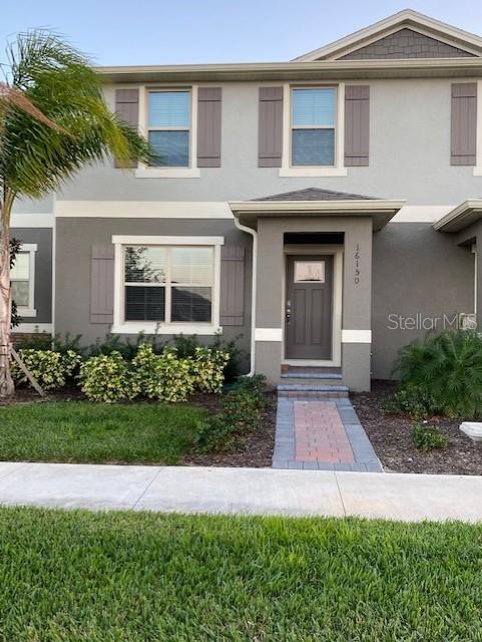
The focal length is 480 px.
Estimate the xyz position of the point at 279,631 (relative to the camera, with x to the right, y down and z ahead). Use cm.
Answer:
(17, 141, 218)

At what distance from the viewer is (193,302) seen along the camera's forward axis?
9.48 metres

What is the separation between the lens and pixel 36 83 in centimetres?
686

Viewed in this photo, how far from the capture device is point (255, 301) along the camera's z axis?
8367mm

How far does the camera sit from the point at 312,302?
30.7 feet

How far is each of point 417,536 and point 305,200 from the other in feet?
19.8

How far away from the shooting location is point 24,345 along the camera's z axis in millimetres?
9203

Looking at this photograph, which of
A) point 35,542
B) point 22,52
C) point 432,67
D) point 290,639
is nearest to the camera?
point 290,639

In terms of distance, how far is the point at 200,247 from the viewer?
9.43 m

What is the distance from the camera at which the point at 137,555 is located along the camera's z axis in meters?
2.84

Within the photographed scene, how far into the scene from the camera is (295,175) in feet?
30.1

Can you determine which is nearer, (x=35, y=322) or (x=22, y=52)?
(x=22, y=52)

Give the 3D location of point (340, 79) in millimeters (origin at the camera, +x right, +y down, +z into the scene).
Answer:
(1878, -4562, 9070)

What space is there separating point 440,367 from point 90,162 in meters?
6.26

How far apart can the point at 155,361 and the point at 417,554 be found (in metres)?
5.59

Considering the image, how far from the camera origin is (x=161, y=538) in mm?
3051

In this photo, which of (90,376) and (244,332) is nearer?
(90,376)

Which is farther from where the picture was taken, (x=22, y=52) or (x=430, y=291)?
(x=430, y=291)

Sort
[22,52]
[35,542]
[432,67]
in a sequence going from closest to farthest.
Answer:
[35,542] < [22,52] < [432,67]

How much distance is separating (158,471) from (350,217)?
5397mm

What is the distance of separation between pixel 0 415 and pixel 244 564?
16.2 feet

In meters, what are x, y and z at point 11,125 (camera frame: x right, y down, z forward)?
(-3.26, -2.77, 6.80)

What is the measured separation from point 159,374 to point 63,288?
3.23 metres
